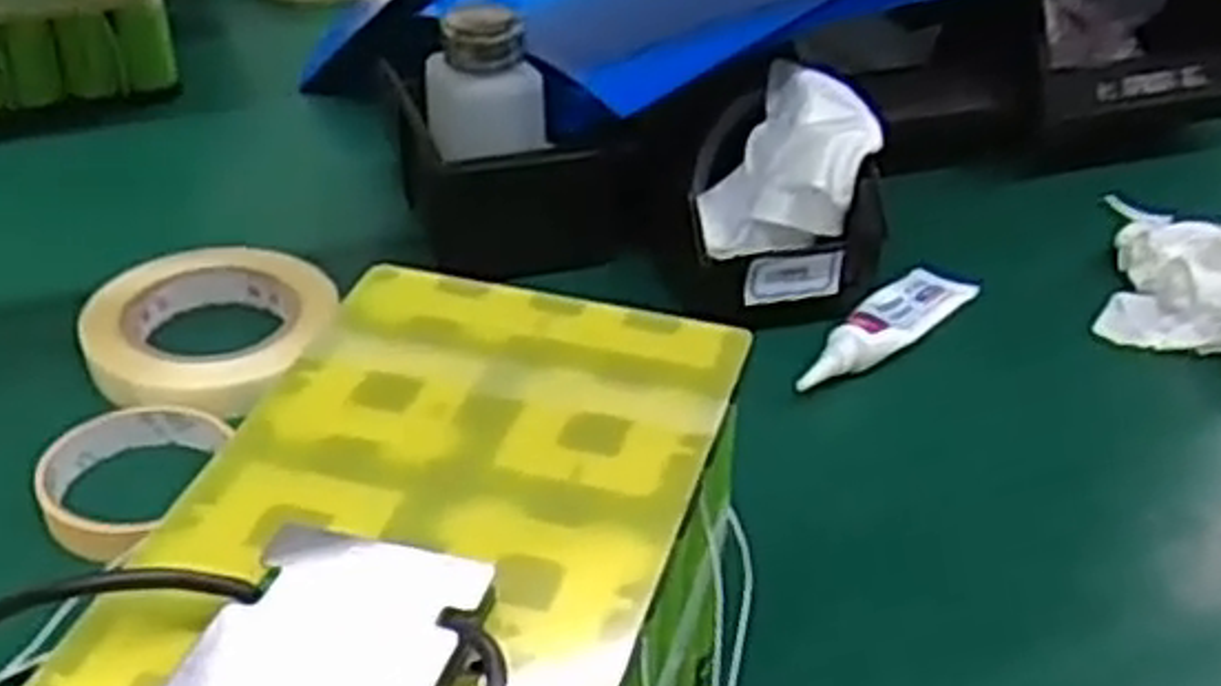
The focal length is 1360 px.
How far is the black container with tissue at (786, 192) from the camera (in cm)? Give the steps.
Edge pixels: (779, 59), (779, 321)
Actual size: about 14.1 cm
Size in pixels = 321 - 59 = 262 px
Distance = focal length * actual size / size in pixels = 1360 * 14.1 / 262 = 73.2 cm
